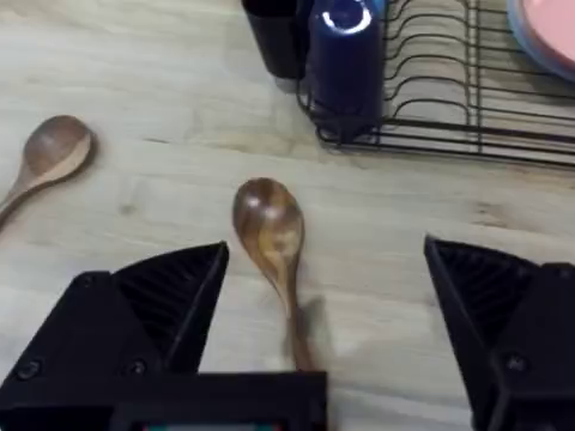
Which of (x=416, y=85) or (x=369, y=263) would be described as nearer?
(x=369, y=263)

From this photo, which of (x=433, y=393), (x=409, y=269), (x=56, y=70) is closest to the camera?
(x=433, y=393)

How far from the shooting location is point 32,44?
0.55 m

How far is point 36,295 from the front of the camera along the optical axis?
0.46 meters

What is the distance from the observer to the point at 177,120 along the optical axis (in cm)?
50.6

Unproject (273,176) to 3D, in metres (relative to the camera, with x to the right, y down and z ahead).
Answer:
(-0.014, -0.042, 0.477)

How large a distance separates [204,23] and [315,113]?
21.6cm

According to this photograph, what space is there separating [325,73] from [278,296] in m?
0.22

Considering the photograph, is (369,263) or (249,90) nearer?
(369,263)

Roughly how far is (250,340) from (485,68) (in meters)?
0.40

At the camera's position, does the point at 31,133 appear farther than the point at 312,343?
Yes

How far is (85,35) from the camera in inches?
21.71

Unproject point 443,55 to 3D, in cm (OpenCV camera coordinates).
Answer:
(18.5, -19.0, 50.4)

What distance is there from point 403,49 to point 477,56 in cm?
8.8

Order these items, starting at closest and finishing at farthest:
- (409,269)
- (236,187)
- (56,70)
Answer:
(409,269), (236,187), (56,70)

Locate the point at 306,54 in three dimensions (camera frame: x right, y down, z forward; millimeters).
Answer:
(19, -164, 444)

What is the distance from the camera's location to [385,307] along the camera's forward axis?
1.402 ft

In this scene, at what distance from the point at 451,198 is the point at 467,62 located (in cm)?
17.3

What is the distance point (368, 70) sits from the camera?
36.8 centimetres

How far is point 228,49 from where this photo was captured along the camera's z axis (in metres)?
0.53

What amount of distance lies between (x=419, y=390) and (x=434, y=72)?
34.9 cm

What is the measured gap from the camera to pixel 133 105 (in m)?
0.52

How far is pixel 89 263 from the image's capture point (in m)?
0.47
